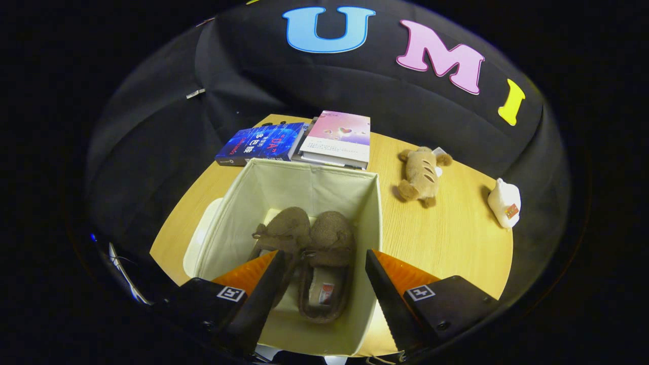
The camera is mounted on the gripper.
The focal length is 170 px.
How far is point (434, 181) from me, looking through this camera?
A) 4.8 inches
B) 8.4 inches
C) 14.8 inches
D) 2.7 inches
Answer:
C
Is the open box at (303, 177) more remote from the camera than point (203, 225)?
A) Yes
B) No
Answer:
B
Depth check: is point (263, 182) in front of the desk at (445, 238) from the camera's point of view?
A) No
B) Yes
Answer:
B
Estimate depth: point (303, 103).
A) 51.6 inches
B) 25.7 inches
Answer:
B
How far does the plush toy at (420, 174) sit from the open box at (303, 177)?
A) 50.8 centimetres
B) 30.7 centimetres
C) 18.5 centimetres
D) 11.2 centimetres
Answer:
B
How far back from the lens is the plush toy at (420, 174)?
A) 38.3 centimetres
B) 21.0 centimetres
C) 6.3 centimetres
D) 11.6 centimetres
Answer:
A
